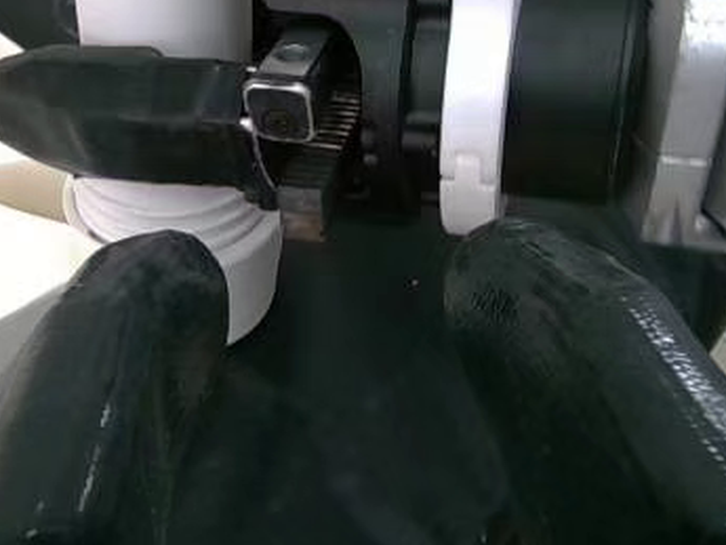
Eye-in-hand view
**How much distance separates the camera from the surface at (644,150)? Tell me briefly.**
0.143 m from the camera.

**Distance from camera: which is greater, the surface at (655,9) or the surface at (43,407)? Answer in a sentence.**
The surface at (655,9) sits farther back.

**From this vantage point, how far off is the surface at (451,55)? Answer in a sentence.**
I'd say 0.139 m.

